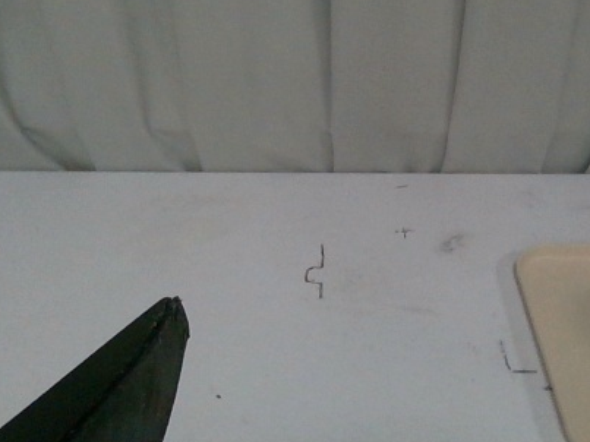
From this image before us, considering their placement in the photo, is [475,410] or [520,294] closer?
[475,410]

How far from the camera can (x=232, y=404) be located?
40.0 cm

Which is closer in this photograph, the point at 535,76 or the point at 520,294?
the point at 520,294

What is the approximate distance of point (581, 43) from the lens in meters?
0.501

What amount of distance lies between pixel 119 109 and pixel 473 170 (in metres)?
0.369

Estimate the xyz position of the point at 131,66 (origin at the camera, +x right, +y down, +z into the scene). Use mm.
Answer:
(-153, -146, 560)

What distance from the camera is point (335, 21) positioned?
1.649 ft

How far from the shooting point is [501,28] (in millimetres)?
490

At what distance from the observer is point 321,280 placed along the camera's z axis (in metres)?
0.497

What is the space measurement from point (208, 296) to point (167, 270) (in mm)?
55

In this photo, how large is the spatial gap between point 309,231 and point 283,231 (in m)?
0.025

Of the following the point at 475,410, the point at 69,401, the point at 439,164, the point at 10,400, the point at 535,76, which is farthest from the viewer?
the point at 439,164

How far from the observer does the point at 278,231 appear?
558mm

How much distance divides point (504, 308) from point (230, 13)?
0.340m

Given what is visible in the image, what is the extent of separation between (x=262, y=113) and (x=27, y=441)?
52.6 cm

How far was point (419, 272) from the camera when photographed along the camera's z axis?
1.623 ft

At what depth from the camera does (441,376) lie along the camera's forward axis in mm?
404

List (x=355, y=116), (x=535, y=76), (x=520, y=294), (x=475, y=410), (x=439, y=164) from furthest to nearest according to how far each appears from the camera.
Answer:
(x=439, y=164) → (x=355, y=116) → (x=535, y=76) → (x=520, y=294) → (x=475, y=410)

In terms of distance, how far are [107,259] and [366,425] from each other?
0.927ft

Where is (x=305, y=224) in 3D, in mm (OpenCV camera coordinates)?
(11, 3, 564)

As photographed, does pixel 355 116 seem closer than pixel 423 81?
No

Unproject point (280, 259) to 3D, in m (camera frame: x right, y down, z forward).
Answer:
(-0.012, 0.033, 0.523)

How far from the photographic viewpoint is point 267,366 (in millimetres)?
425
